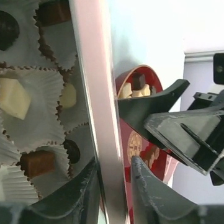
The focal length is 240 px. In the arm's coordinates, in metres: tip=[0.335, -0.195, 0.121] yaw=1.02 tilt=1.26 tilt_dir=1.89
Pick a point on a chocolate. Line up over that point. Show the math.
Chocolate: pixel (13, 102)
Where the gripper would land: (21, 154)
Gap right in the picture ~ -0.004 m
Gap up in the picture ~ 0.040 m
Picture right, in the arm's axes = (cos(yaw), sin(yaw)) = (cos(1.02), sin(1.02)) = (0.523, 0.852)
Picture up, in the arm's axes = (-sin(yaw), cos(yaw)) = (-0.852, 0.523)
Move = gap right * picture right + gap up * picture up = -0.004 * (0.523, 0.852) + 0.040 * (-0.852, 0.523) = (-0.036, 0.018) m
Goal = tip + move = (0.335, -0.195) + (-0.036, 0.018) = (0.299, -0.177) m
Length of the move = sqrt((-0.036)**2 + 0.018**2) = 0.040 m
Already lined up (within 0.02 m)? 0.040 >= 0.02, so no
